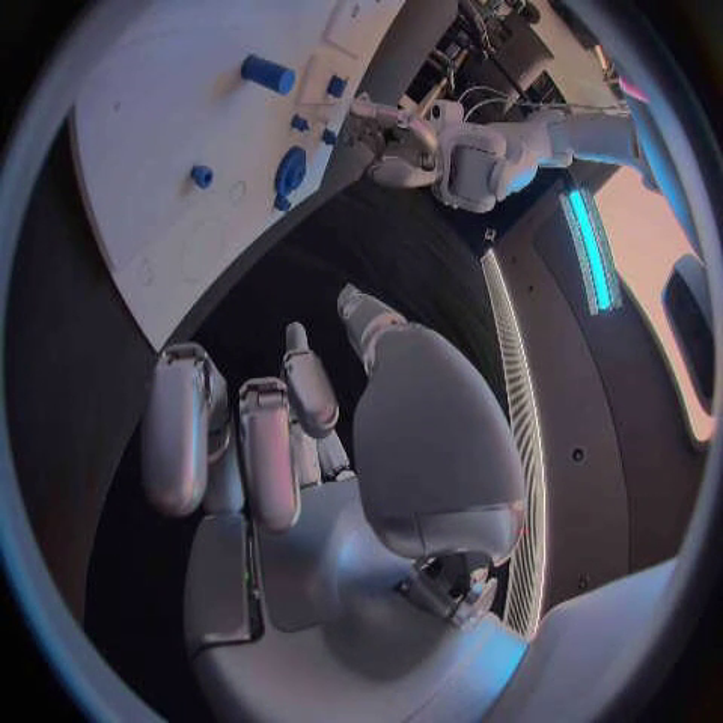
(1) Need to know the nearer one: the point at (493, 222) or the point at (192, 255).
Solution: The point at (192, 255) is the nearer one.
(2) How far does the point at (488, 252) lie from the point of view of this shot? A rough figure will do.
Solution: Approximately 211 cm.
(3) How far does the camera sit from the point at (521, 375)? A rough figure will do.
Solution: 119 cm or so.
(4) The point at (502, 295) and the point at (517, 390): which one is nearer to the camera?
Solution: The point at (517, 390), it seems.
